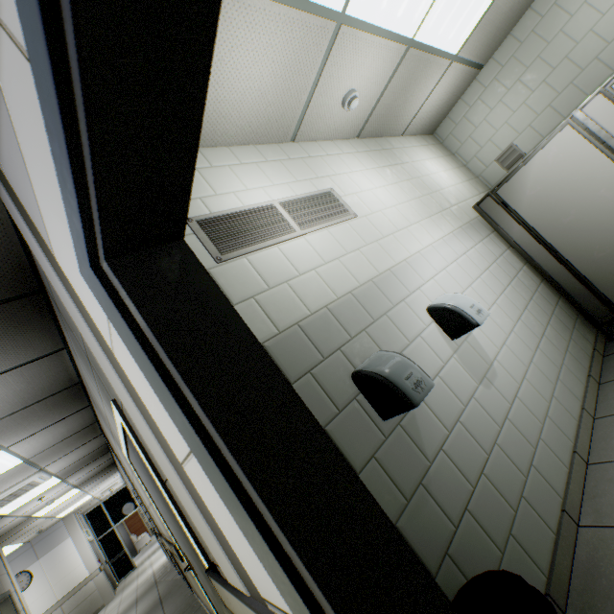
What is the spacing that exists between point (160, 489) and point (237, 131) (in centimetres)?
250

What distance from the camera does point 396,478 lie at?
4.80ft

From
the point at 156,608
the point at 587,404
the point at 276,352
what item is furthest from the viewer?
the point at 156,608

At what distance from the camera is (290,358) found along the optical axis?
1566 millimetres

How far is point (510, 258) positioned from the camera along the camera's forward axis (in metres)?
3.38

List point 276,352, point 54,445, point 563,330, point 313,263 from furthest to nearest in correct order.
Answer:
point 54,445, point 563,330, point 313,263, point 276,352

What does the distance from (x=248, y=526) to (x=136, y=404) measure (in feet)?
2.33

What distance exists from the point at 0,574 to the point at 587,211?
1344 centimetres

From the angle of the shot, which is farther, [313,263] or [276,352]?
[313,263]

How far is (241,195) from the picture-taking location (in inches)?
81.7

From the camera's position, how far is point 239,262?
176cm

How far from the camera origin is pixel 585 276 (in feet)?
10.2

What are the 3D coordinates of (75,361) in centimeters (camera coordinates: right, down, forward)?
(-253, 59, 335)

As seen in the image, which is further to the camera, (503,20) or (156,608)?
(156,608)

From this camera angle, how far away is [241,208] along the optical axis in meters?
1.98

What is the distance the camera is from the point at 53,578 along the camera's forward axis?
408 inches

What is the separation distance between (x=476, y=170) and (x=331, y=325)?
4051 mm

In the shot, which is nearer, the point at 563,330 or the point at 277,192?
the point at 277,192

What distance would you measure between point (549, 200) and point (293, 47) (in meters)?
2.76

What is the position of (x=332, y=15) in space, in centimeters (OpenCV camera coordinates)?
(17, -190, 201)

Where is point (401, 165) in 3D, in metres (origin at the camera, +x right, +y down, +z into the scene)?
(1.07, -1.61, 3.49)

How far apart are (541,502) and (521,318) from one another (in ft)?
5.09

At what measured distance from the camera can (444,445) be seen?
66.1 inches
